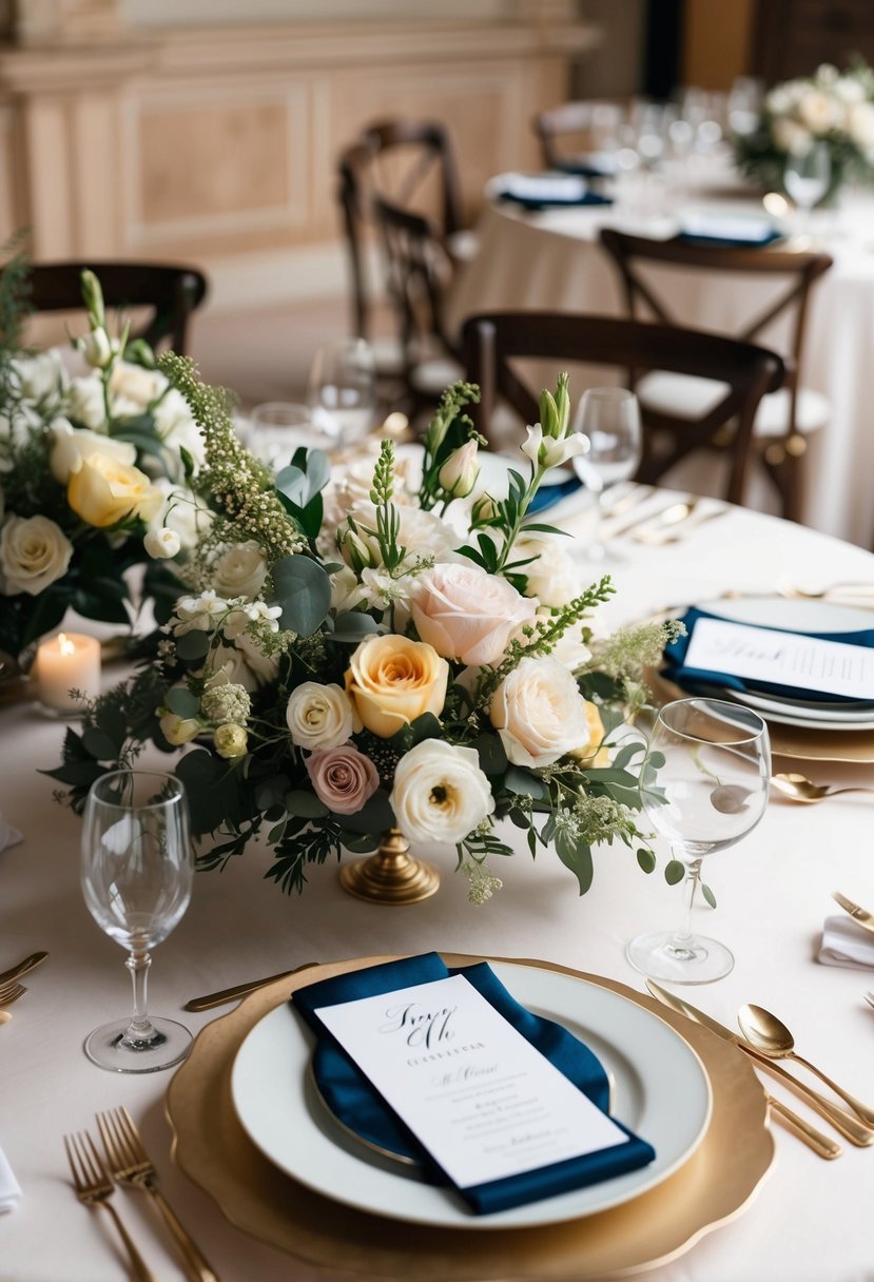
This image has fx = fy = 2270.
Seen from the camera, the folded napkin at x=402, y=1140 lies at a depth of 1.27 metres.
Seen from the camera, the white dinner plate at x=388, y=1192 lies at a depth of 1.23 metres.
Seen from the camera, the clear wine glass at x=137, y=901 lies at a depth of 1.33 metres.
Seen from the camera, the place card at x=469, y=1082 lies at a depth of 1.32 metres.
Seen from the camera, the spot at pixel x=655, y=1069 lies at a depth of 1.34 metres.
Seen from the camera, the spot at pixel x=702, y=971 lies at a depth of 1.50 metres.
